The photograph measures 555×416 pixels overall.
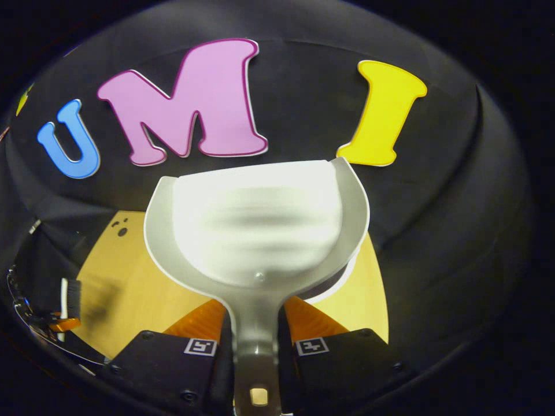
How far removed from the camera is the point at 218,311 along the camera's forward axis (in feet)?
0.297

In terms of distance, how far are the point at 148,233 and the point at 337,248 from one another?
0.501 ft

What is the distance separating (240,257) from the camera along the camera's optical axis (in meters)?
0.142

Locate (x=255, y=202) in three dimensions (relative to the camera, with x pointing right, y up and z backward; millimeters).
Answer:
(-19, 6, -164)

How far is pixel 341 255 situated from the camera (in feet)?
0.410

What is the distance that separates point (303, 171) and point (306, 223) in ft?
0.186

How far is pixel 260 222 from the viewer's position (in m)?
0.156

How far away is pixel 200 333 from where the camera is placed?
0.064 meters

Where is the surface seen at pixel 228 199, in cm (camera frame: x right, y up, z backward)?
(-4.5, 1.0, -16.6)

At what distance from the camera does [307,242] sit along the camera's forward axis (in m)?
0.147

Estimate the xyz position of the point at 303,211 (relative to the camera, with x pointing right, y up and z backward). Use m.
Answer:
(0.022, -0.004, -0.159)

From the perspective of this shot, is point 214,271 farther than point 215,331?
Yes

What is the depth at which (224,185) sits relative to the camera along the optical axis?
0.170 meters

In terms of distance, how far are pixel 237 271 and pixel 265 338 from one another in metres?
0.069

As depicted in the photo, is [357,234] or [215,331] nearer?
[215,331]

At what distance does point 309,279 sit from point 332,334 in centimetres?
5.7

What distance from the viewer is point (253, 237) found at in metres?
0.150

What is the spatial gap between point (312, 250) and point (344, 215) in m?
0.044

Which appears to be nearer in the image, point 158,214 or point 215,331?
point 215,331

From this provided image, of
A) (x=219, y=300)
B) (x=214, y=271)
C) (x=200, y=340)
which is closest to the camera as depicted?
(x=200, y=340)

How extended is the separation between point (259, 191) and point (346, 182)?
0.261ft

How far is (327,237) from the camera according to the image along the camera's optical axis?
0.148 metres

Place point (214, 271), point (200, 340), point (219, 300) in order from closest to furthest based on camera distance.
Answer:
point (200, 340) < point (219, 300) < point (214, 271)
